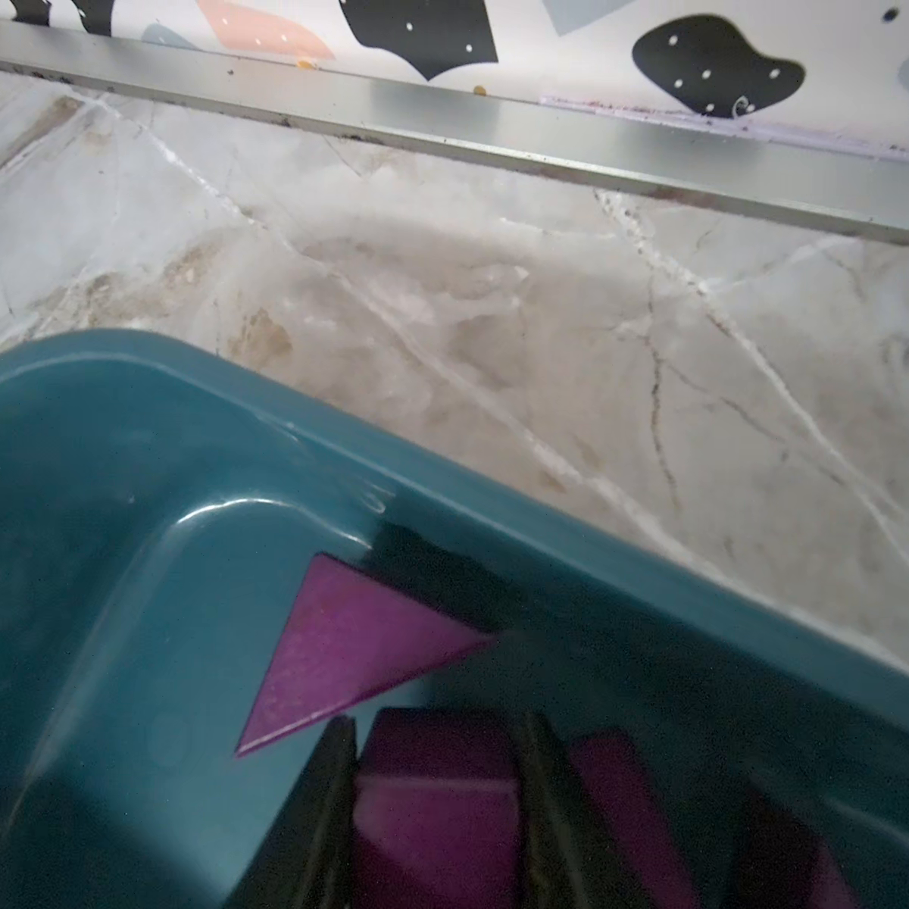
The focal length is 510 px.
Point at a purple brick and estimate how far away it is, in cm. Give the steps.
Position in the image: (435, 812)
Opposite edges: (355, 808), (519, 811)
Span in the image = sqrt((519 - 355)**2 + (811 - 808)**2) = 164 px
Actual span ~ 2.5 cm
Depth = focal length * actual span / span in the image = 510 * 2.5 / 164 = 7.8 cm
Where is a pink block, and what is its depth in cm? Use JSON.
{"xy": [365, 638], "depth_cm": 10.2}
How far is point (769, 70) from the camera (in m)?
0.154
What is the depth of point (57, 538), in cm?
12.0
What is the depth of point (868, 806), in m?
0.101
